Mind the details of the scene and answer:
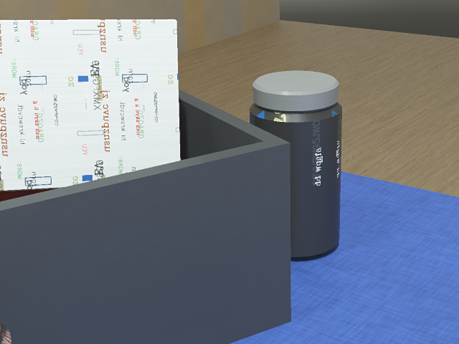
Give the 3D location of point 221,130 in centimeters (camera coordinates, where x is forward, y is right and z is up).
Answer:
(50.3, -0.5, 2.6)

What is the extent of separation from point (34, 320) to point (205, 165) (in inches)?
4.76

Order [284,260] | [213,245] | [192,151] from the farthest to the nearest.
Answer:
[192,151] > [284,260] > [213,245]

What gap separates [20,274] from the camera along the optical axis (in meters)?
0.395

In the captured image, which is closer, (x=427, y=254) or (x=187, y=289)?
(x=187, y=289)

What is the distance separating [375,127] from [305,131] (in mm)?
2806

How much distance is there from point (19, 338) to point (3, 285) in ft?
0.106

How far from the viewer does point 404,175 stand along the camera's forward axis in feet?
9.118

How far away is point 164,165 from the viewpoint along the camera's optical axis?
0.429m

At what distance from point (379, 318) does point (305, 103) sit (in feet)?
0.486

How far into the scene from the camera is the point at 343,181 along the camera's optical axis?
2.335 ft

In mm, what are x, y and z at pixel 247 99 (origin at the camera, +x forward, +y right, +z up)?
(3724, 83, 340)

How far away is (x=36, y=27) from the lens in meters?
0.451

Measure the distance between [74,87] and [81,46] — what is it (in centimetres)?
2.4

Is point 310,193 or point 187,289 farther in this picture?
point 310,193

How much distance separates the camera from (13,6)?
3.636 m

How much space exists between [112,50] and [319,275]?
0.706 feet

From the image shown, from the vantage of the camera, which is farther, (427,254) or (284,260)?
(427,254)

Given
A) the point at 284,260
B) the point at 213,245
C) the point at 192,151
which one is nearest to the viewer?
the point at 213,245

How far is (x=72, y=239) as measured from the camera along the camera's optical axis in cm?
40.3

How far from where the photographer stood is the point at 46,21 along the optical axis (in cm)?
45.2

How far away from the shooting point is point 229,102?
3700 mm

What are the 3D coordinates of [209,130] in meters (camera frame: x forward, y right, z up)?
(0.519, -0.013, 0.027)
